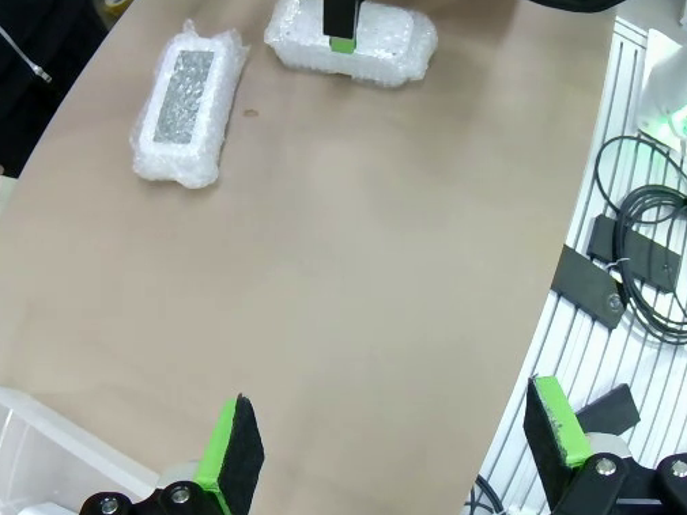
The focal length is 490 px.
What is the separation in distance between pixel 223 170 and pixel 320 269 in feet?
0.476

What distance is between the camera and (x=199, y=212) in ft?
1.584

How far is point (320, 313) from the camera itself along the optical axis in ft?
1.511

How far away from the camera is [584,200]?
636 mm

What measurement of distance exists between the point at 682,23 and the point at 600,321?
185.1 centimetres

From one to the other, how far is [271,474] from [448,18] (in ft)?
1.762

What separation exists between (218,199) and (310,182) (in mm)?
95

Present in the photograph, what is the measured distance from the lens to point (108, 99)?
0.514 m

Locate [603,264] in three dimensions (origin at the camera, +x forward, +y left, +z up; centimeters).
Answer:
(61.0, -35.5, -0.9)

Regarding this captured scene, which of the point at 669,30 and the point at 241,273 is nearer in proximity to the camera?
the point at 241,273

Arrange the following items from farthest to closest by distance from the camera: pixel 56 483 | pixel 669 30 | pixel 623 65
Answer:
pixel 669 30, pixel 623 65, pixel 56 483

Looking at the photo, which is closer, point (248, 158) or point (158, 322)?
point (158, 322)

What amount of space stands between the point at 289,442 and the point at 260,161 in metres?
0.279

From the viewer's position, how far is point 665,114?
643mm

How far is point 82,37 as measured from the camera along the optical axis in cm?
62.8

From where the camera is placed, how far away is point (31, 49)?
526 mm

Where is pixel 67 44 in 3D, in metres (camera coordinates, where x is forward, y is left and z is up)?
(0.592, 0.405, 0.310)

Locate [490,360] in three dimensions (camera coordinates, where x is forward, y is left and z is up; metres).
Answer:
(0.450, -0.140, -0.099)

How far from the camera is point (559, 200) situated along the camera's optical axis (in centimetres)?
48.4

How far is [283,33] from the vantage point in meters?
0.471

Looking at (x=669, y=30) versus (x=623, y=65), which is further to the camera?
(x=669, y=30)

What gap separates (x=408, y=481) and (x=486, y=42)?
1.595 feet

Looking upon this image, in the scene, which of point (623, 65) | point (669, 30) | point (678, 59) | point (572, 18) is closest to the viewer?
point (572, 18)
